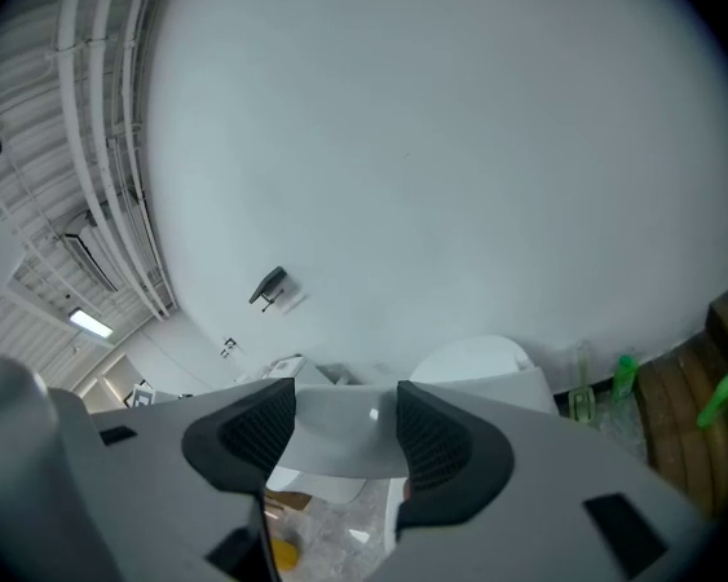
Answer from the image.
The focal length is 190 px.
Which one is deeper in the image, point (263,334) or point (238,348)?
point (238,348)
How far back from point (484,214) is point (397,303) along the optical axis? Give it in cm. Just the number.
24.5
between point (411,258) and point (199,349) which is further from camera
point (199,349)
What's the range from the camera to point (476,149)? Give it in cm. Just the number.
30.2
